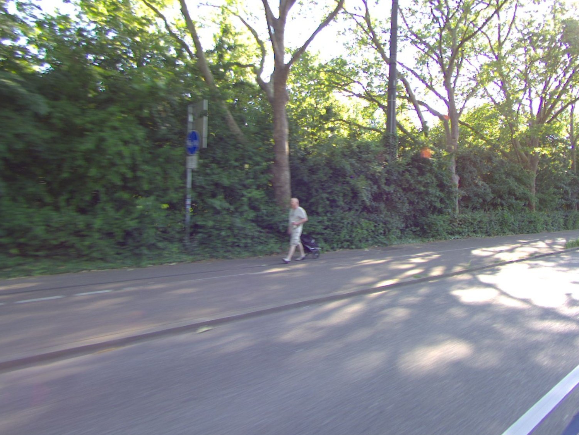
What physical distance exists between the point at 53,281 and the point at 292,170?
777cm

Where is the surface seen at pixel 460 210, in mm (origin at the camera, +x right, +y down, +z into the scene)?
(8581, -350, 19199)

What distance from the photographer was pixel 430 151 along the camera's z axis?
1633 cm

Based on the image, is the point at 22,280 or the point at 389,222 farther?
the point at 389,222

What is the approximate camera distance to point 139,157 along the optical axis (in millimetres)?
8666

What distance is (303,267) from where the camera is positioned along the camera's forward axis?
9.09 meters

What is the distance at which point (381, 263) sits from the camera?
9.91 meters

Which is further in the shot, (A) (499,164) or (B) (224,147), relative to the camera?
(A) (499,164)

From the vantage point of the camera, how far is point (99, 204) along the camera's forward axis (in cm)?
844

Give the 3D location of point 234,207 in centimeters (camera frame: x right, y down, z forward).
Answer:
(-160, -29, 1130)

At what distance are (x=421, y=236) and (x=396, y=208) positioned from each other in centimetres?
187

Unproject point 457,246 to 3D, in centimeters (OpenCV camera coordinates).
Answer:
(630, 106, 1440)

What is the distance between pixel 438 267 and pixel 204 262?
5.81m

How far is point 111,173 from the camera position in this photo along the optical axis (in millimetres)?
8218

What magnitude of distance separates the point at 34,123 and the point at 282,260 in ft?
20.2

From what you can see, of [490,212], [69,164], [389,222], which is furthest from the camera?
[490,212]

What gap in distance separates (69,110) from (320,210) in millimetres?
7829

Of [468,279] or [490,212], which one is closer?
[468,279]

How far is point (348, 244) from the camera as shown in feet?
44.1

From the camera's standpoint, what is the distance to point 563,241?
694 inches

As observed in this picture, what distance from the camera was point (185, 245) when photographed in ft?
32.1

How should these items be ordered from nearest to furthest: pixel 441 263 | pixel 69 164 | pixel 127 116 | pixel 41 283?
pixel 41 283
pixel 69 164
pixel 127 116
pixel 441 263

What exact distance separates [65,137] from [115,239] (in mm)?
2364
